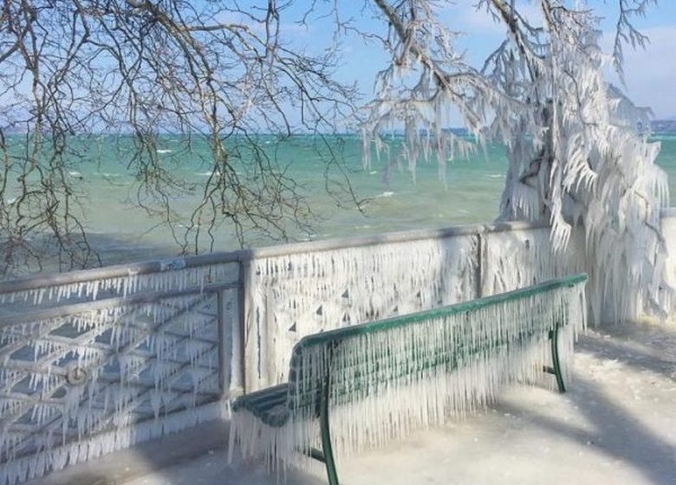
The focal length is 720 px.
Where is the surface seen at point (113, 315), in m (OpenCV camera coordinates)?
(-1.26, 0.41, 4.07)

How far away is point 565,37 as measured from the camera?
6.79m

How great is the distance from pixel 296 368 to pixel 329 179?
14.8 ft

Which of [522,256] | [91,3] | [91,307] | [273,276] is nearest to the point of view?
[91,307]

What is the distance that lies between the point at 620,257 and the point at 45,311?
523cm

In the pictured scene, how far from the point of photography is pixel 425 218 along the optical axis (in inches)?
1161

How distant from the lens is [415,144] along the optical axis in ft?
20.3

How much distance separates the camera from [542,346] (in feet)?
16.9

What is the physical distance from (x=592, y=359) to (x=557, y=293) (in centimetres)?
135

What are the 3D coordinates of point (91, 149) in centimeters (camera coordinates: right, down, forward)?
(-239, -90, 702)

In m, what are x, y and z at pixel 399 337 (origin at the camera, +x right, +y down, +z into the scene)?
(0.34, 0.52, 3.98)

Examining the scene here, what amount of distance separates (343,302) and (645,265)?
3.25 meters

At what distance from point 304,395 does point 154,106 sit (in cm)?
351

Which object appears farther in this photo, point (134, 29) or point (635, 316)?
point (635, 316)

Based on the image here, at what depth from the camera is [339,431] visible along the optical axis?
12.6 ft

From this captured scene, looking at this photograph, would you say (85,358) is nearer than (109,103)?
Yes

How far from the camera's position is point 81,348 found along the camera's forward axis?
3.94m

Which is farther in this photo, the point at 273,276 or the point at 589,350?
the point at 589,350

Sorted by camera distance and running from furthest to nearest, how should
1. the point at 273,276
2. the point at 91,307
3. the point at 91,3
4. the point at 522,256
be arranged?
1. the point at 522,256
2. the point at 91,3
3. the point at 273,276
4. the point at 91,307

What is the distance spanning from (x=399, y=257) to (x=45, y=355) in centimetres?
275

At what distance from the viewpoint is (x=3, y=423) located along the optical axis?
12.2 feet

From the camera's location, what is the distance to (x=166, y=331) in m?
4.33

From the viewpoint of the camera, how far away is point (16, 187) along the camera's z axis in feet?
21.9
